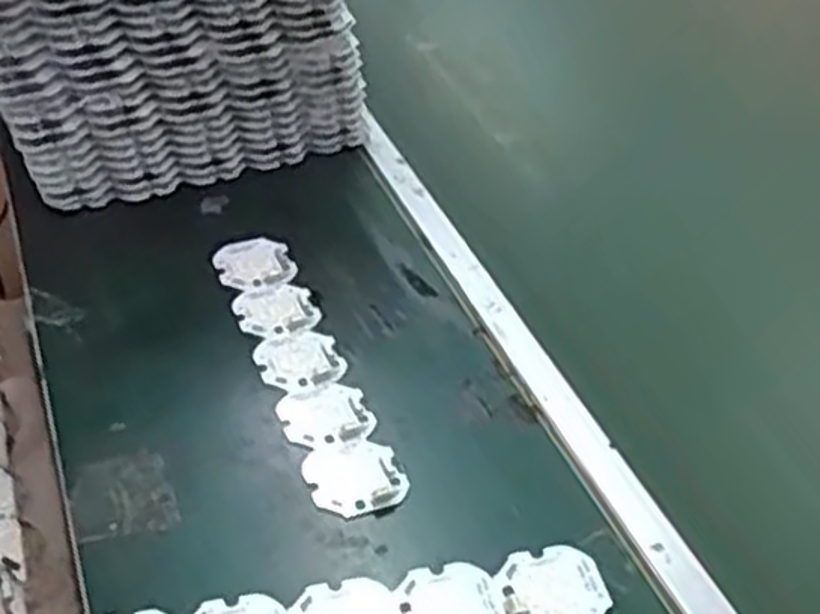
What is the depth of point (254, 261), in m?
0.634
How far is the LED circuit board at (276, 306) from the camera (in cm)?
60.5
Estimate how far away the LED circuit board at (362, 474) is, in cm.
50.8
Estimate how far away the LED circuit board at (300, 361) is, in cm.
57.1
